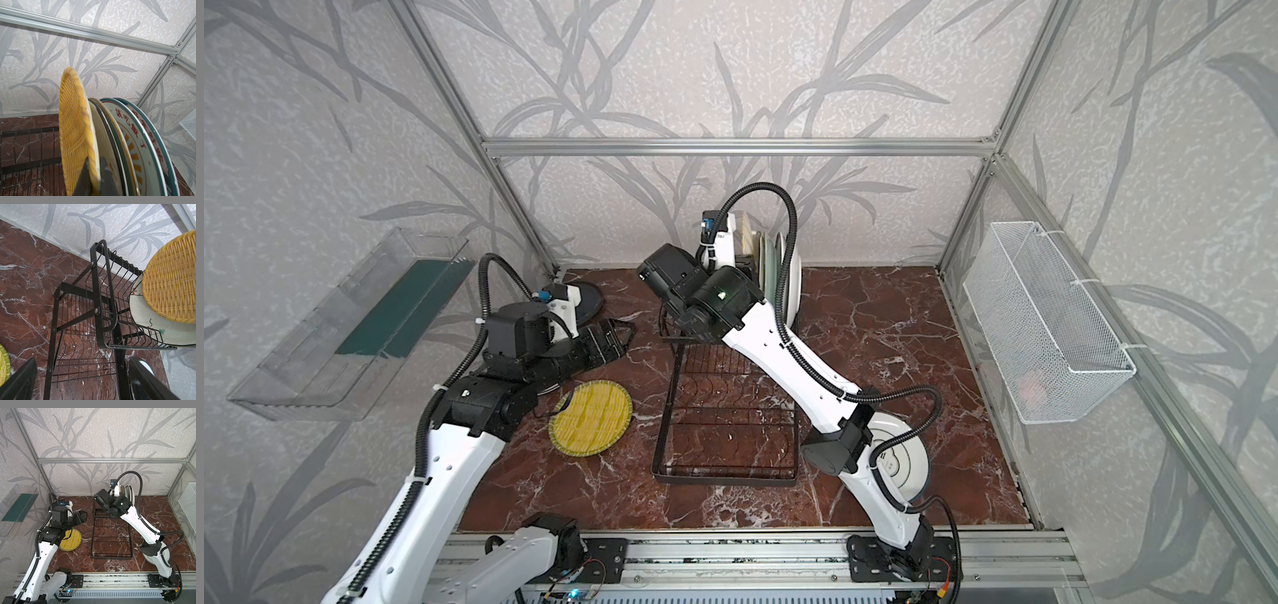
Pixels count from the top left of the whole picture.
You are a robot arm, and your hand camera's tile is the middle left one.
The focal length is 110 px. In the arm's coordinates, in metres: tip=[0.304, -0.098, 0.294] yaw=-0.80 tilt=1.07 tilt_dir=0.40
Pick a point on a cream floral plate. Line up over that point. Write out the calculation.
Cream floral plate: at (147, 319)
Where the gripper would land: (26, 363)
Error right in the image ≈ 0.237 m
Error up in the image ≈ 0.096 m
Image right, in the arm's axes = (cos(yaw), sin(yaw)) = (cos(-0.80), sin(-0.80)) = (0.697, -0.717)
Image up, in the arm's axes = (-sin(yaw), cos(yaw)) = (0.717, 0.697)
Move = error right * image right + error up * image up = 0.237 * (0.697, -0.717) + 0.096 * (0.717, 0.697) = (0.234, -0.103) m
Goal = tip + move = (0.304, -0.098) + (0.234, -0.103) = (0.538, -0.201) m
Distance to move = sqrt(0.234^2 + (-0.103)^2) = 0.256 m
Lined up before moving (within 0.02 m)? 0.256 >= 0.02, so no
